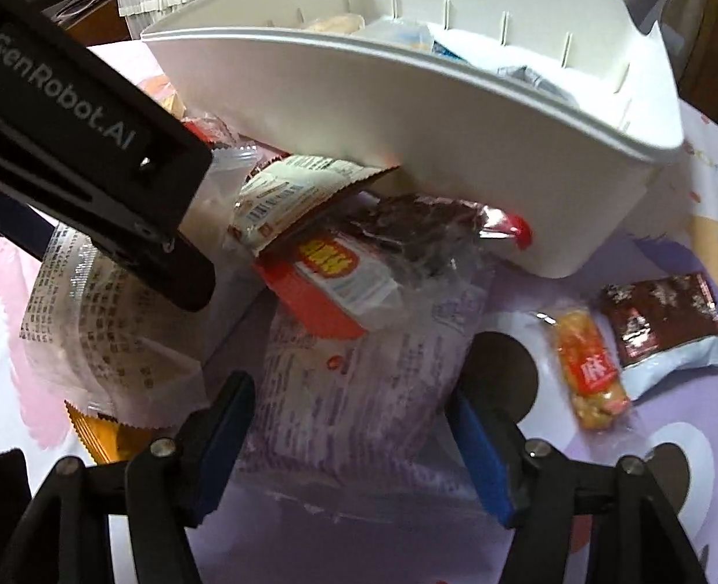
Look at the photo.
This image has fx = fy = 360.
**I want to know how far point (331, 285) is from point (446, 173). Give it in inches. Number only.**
2.6

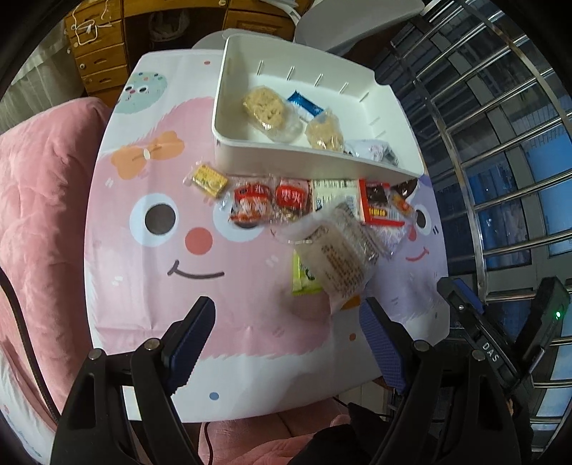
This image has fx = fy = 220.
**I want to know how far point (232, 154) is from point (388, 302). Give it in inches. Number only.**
12.6

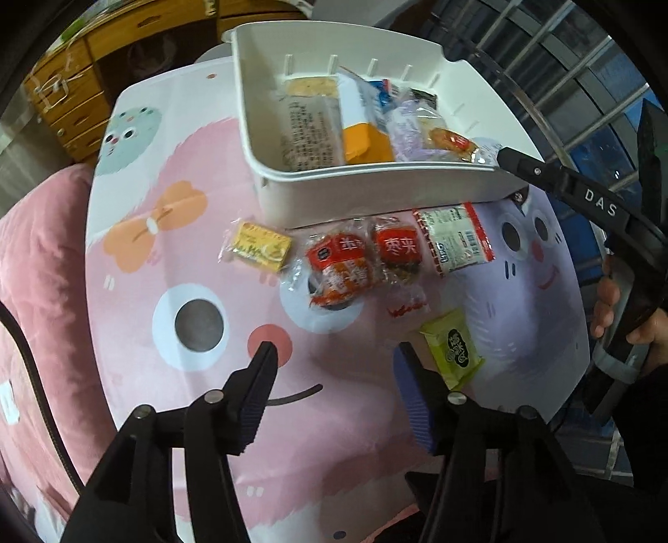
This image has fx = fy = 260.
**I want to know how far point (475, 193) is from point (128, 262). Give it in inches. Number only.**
13.4

